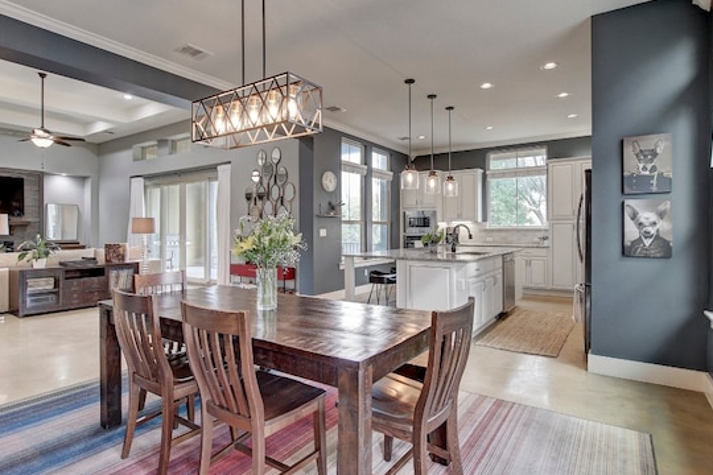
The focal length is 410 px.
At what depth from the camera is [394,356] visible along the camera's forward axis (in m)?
1.65

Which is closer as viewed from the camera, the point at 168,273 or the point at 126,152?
the point at 168,273

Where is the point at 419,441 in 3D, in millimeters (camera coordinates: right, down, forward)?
(241, 790, 1603)

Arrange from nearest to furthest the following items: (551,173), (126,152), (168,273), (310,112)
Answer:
1. (168,273)
2. (310,112)
3. (551,173)
4. (126,152)

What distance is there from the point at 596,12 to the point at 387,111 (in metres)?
3.10

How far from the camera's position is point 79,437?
91.1 inches

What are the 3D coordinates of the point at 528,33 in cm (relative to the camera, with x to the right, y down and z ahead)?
(153, -182, 370)

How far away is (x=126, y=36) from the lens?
141 inches

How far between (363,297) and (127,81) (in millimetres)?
4523

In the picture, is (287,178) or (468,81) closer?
(468,81)

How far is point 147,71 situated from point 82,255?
12.5 feet

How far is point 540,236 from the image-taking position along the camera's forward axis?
7.67 metres

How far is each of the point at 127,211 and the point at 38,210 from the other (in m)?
1.81

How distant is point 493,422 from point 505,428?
8cm

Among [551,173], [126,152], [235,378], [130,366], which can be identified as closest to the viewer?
[235,378]

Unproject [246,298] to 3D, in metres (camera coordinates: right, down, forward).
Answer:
(-0.71, 0.39, 2.62)

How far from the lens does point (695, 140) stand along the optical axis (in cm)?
304

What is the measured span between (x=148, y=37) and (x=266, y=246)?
8.88 ft

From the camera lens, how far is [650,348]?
323 cm

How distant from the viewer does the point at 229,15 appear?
3.29m

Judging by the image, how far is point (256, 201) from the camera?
21.9ft

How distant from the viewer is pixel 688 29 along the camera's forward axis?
3.07m

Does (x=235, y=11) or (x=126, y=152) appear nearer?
(x=235, y=11)
